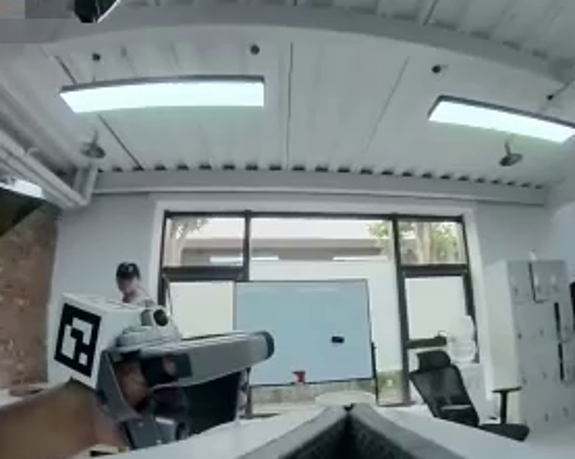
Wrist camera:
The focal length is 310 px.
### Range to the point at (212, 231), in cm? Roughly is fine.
I'd estimate 353 cm.

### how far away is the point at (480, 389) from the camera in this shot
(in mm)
Somewhere near 2396 mm.

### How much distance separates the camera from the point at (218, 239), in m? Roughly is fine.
About 3.51 m.

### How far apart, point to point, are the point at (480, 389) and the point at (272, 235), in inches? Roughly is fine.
It comes to 106 in.

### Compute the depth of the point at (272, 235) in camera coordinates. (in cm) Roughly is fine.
Roughly 352 cm.

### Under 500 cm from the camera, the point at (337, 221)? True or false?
true

